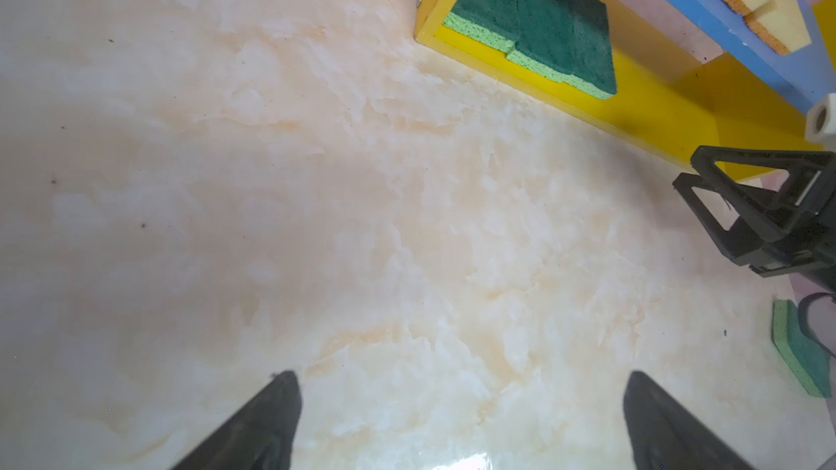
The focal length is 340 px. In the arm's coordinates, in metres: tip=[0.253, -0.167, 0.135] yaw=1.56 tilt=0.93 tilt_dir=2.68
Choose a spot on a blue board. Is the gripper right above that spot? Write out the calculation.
Blue board: at (799, 75)
Where the gripper would land: (344, 358)
Offset right in the picture ≈ 0.374 m
Offset up in the picture ≈ 0.229 m
Picture right, in the arm's axes = (cos(yaw), sin(yaw)) = (cos(1.56), sin(1.56)) = (0.011, 1.000)
Picture up, in the arm's axes = (-sin(yaw), cos(yaw)) = (-1.000, 0.011)
Move = offset right × picture right + offset up × picture up = 0.374 × (0.011, 1.000) + 0.229 × (-1.000, 0.011) = (-0.225, 0.377) m
Goal = tip + move = (0.253, -0.167) + (-0.225, 0.377) = (0.028, 0.210) m
Distance to move = √((-0.225)² + 0.377²) = 0.439 m
Lined up (within 0.02 m)? 0.439 ≥ 0.02, so no
